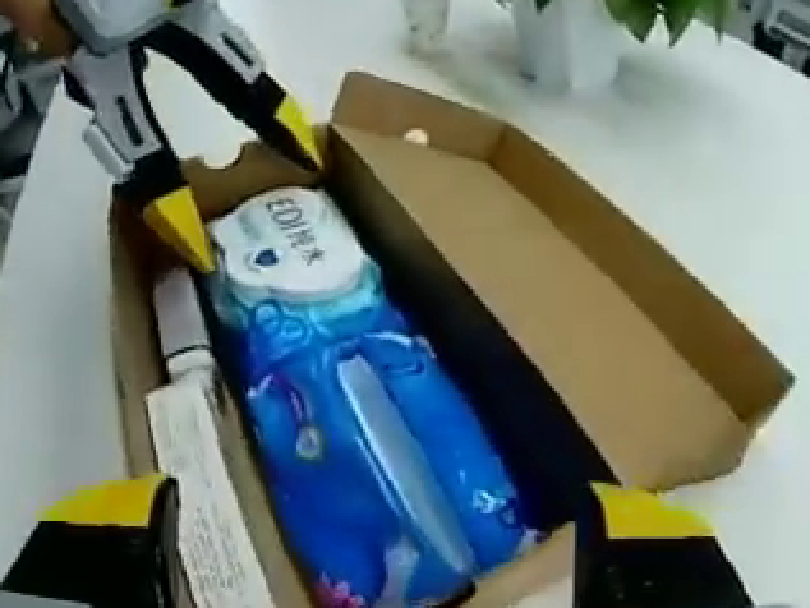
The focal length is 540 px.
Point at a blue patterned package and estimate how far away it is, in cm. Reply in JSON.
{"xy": [389, 486], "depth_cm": 18.9}
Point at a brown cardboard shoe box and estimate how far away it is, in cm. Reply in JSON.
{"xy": [599, 366], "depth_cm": 22.4}
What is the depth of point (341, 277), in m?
0.28
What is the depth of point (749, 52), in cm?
78.1
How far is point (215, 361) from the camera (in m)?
0.29
